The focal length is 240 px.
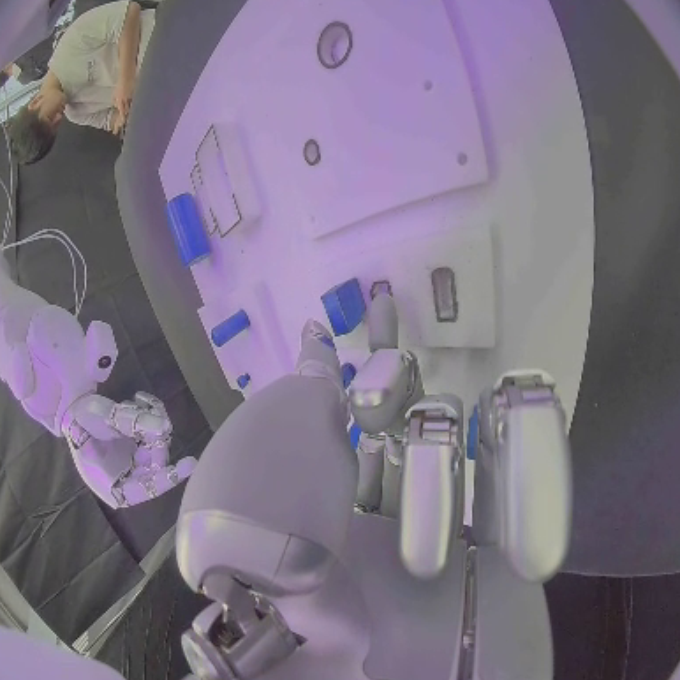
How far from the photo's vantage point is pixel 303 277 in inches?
7.03

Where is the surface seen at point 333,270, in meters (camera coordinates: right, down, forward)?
(-0.004, -0.037, 0.158)

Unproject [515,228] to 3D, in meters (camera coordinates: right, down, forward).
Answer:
(0.083, -0.045, 0.092)

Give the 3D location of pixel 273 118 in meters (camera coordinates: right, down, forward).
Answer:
(-0.044, -0.120, 0.134)

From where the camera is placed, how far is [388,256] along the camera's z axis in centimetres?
13.0

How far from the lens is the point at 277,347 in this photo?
0.223 metres

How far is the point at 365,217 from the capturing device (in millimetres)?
128

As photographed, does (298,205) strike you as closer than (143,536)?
Yes

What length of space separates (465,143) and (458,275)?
0.168 feet

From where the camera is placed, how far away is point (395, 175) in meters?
0.109

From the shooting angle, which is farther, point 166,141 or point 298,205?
point 166,141

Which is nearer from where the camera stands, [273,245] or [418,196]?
[418,196]

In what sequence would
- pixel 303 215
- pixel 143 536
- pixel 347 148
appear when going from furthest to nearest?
pixel 143 536, pixel 303 215, pixel 347 148

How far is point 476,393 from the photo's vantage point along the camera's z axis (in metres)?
0.135

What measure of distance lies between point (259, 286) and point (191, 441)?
1.206m

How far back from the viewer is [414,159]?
101 mm

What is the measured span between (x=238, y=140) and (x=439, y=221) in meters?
0.155

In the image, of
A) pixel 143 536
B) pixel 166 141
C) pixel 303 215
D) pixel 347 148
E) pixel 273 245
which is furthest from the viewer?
pixel 143 536

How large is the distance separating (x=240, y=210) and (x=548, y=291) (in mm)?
200

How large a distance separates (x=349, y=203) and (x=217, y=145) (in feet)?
0.382

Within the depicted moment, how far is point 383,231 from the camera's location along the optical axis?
0.433 ft

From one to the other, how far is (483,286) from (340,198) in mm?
87

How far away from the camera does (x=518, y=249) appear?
9.5 centimetres
